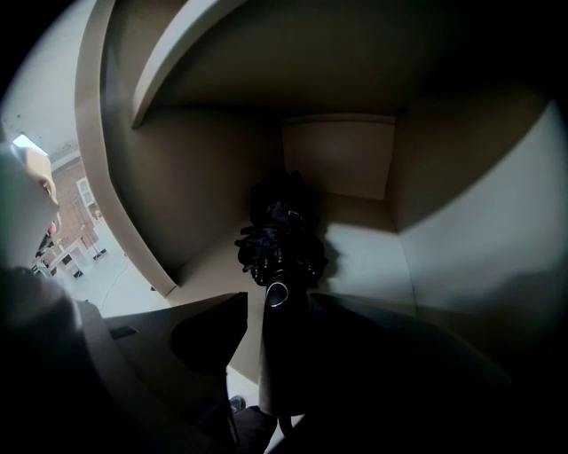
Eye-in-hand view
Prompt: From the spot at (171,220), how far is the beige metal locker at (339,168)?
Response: 0.374 metres

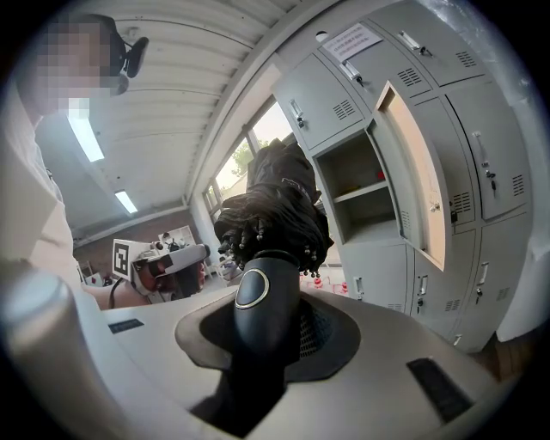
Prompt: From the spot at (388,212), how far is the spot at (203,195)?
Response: 4.229 metres

